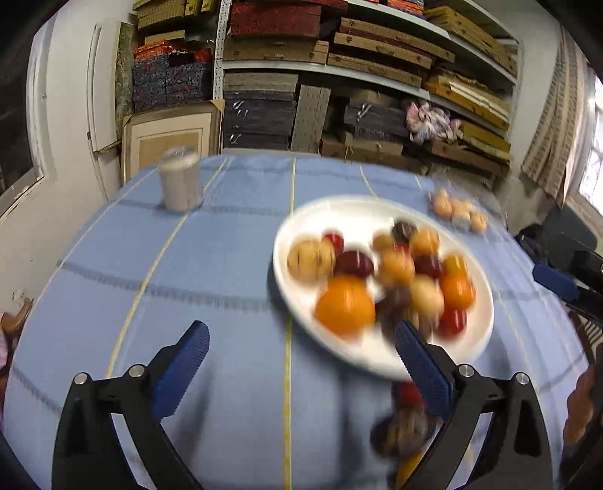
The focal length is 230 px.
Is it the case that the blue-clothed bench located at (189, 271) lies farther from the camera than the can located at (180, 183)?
No
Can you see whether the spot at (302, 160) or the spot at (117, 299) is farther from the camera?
The spot at (302, 160)
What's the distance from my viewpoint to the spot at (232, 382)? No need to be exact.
0.15 m
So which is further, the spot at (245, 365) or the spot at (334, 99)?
The spot at (334, 99)
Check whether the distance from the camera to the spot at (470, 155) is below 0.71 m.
No
